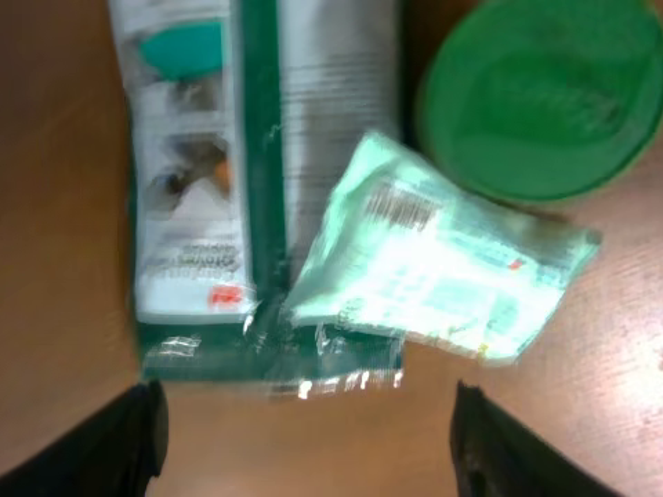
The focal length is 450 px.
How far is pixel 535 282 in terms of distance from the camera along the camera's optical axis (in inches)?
7.64

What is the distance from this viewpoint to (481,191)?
0.146 meters

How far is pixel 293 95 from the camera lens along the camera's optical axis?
0.192 metres

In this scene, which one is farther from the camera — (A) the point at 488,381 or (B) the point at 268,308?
(A) the point at 488,381

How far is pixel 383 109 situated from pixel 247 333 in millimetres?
123

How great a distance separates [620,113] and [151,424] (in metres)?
0.150

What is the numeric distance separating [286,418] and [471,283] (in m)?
0.142

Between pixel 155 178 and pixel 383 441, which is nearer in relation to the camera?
pixel 155 178

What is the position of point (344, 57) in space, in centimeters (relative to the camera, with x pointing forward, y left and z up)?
(18.7, -0.5, 8.0)

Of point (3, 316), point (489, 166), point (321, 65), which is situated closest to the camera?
point (489, 166)

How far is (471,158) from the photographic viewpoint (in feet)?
0.471

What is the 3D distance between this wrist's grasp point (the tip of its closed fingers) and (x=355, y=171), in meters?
0.101

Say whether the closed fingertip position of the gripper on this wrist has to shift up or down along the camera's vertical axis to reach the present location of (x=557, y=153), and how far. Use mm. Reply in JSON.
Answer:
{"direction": "up", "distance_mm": 63}

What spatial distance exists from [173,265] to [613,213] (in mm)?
214

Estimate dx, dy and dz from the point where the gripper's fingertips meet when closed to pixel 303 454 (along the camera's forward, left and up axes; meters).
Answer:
(0.174, 0.010, -0.090)

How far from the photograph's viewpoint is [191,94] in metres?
0.199

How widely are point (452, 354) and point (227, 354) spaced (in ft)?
0.391

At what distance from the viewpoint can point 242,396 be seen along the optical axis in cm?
26.4

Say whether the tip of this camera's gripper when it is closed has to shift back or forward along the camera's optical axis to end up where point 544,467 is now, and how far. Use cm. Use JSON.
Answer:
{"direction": "back", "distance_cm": 3.0}

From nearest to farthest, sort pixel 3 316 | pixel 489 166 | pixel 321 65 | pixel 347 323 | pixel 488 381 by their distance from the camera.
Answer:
pixel 489 166
pixel 321 65
pixel 347 323
pixel 488 381
pixel 3 316

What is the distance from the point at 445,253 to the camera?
179mm

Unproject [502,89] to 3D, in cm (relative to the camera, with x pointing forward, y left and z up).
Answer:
(13.7, -5.1, 4.8)

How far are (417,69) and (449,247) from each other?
92 millimetres

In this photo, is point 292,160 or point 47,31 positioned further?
point 47,31

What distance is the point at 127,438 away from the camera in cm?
7.8

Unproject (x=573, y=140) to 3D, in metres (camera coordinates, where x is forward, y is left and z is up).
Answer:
(0.138, -0.072, 0.032)

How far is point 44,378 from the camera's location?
0.905ft
